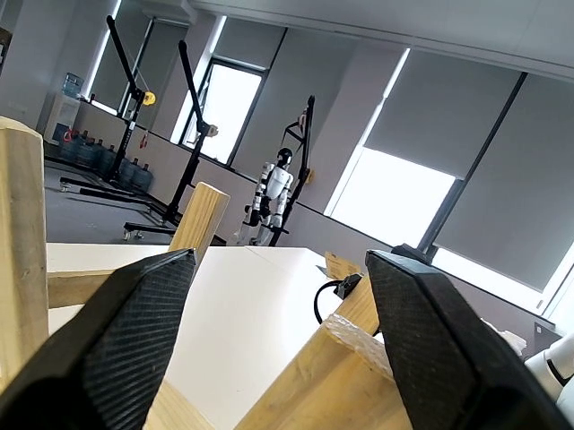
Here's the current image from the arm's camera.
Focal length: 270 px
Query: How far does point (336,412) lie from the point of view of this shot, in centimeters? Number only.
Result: 9.3
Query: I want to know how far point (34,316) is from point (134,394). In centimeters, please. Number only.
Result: 10.4
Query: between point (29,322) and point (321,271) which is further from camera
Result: point (321,271)
